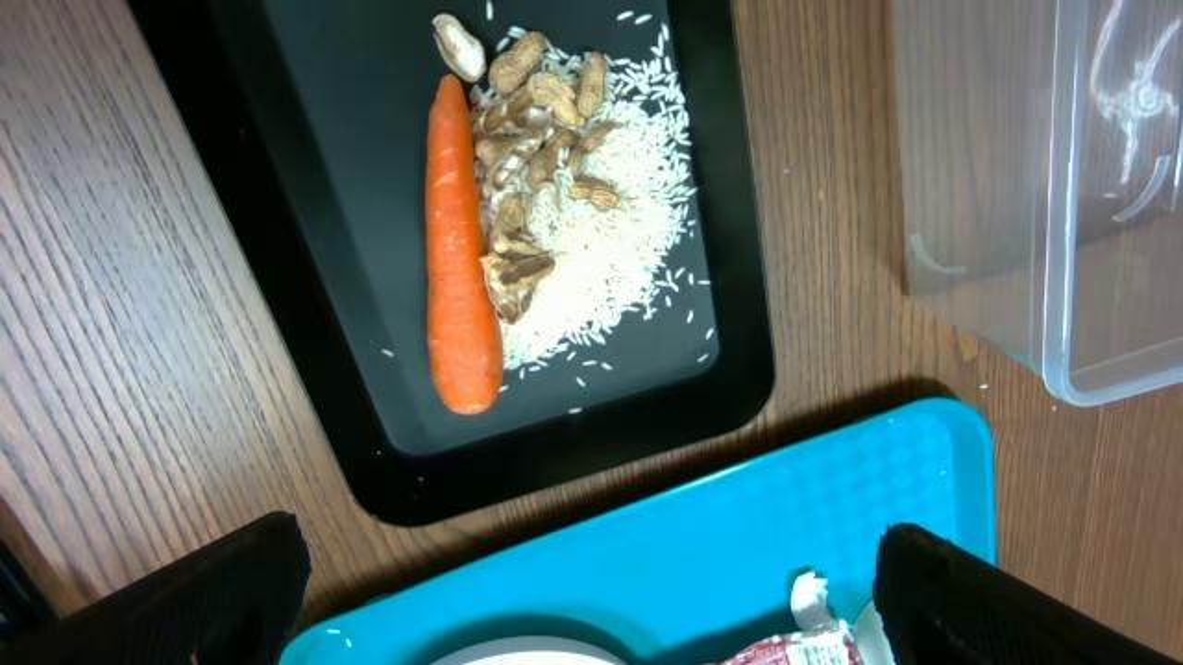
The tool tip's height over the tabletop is 0.187 m.
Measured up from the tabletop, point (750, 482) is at 0.000 m.
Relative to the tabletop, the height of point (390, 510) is 0.033 m.
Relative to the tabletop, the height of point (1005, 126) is 0.075 m.
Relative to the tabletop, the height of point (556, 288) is 0.017 m.
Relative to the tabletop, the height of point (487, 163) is 0.018 m.
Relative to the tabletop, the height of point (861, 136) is 0.000 m.
